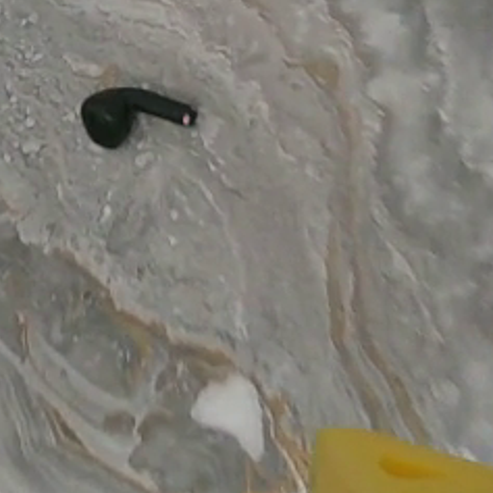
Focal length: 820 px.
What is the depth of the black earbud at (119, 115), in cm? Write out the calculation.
Actual size: about 2.7 cm
Edges: (84, 126), (176, 99)
Size in the image = sqrt((176 - 84)^2 + (126 - 99)^2) = 96 px
Distance from the camera = focal length * actual size / size in the image = 820 * 2.7 / 96 = 23.1 cm
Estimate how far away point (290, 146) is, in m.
0.211
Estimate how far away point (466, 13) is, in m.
0.194
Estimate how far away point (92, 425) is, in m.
0.231
